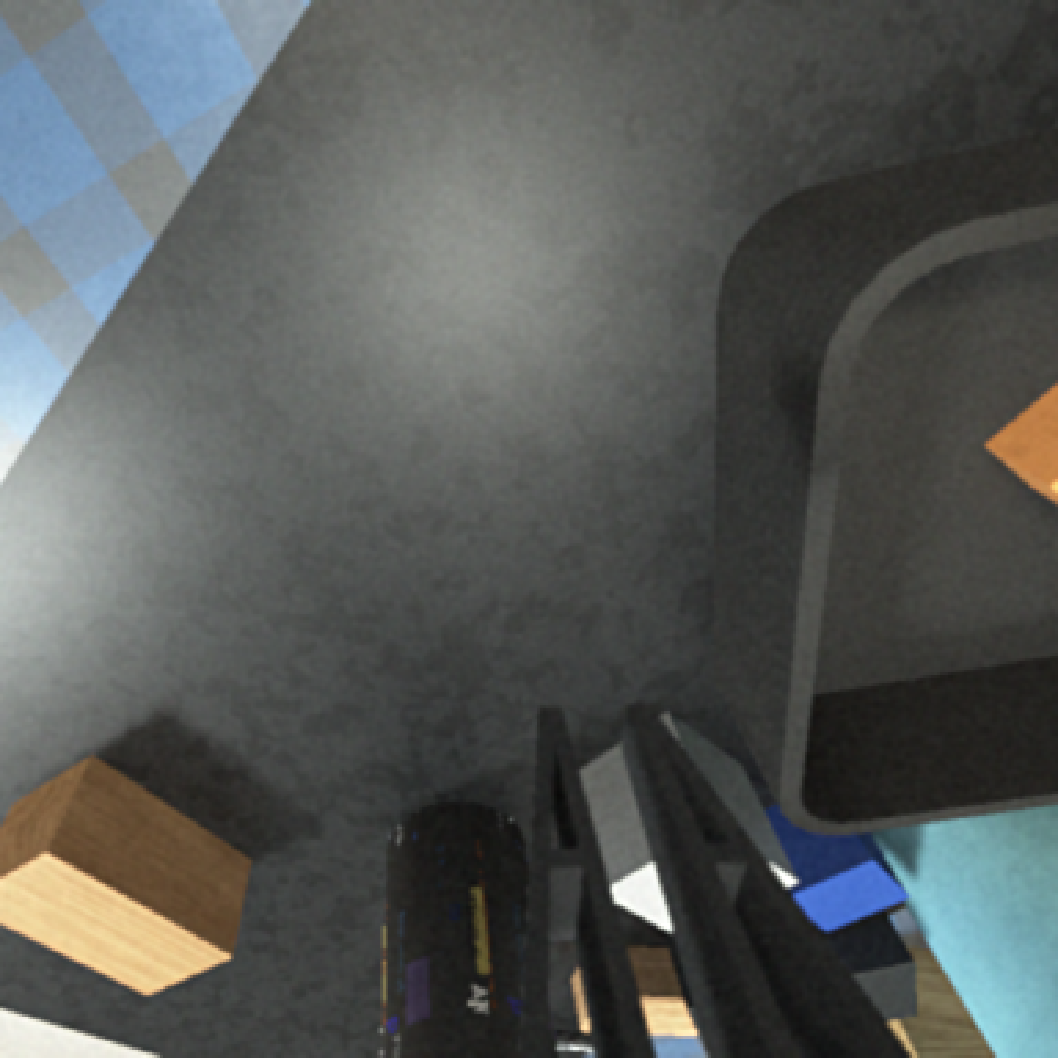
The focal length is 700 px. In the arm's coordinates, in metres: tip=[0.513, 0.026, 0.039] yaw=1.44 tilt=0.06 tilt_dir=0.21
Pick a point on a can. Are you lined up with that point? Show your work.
Can: pixel (455, 935)
Going straight down, the gripper lands at: (520, 478)
Error right in the picture ≈ -0.021 m
Error up in the picture ≈ -0.131 m
Picture right, in the arm's axes = (cos(yaw), sin(yaw)) = (cos(1.44), sin(1.44)) = (0.130, 0.991)
Picture up, in the arm's axes = (-sin(yaw), cos(yaw)) = (-0.991, 0.130)
Move = error right × picture right + error up × picture up = -0.021 × (0.130, 0.991) + (-0.131) × (-0.991, 0.130) = (0.127, -0.038) m
New position = tip + move = (0.513, 0.026) + (0.127, -0.038) = (0.640, -0.012) m
Distance to move = √(0.127² + (-0.038)²) = 0.133 m
Lined up (within 0.02 m)? 0.133 ≥ 0.02, so no
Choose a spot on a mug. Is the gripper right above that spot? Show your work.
Mug: pixel (1031, 921)
Going straight down, the gripper lands at: (520, 478)
Error right in the picture ≈ 0.154 m
Error up in the picture ≈ -0.130 m
Picture right, in the arm's axes = (cos(yaw), sin(yaw)) = (cos(1.44), sin(1.44)) = (0.130, 0.991)
Picture up, in the arm's axes = (-sin(yaw), cos(yaw)) = (-0.991, 0.130)
Move = error right × picture right + error up × picture up = 0.154 × (0.130, 0.991) + (-0.130) × (-0.991, 0.130) = (0.149, 0.136) m
New position = tip + move = (0.513, 0.026) + (0.149, 0.136) = (0.662, 0.162) m
Distance to move = √(0.149² + 0.136²) = 0.202 m
Lined up (within 0.02 m)? 0.202 ≥ 0.02, so no
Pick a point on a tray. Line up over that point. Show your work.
Tray: pixel (929, 522)
Going straight down, the gripper lands at: (520, 478)
Error right in the picture ≈ 0.115 m
Error up in the picture ≈ -0.017 m
Picture right, in the arm's axes = (cos(yaw), sin(yaw)) = (cos(1.44), sin(1.44)) = (0.130, 0.991)
Picture up, in the arm's axes = (-sin(yaw), cos(yaw)) = (-0.991, 0.130)
Move = error right × picture right + error up × picture up = 0.115 × (0.130, 0.991) + (-0.017) × (-0.991, 0.130) = (0.032, 0.112) m
New position = tip + move = (0.513, 0.026) + (0.032, 0.112) = (0.545, 0.138) m
Distance to move = √(0.032² + 0.112²) = 0.116 m
Lined up to begin with (within 0.02 m)? 0.116 ≥ 0.02, so no
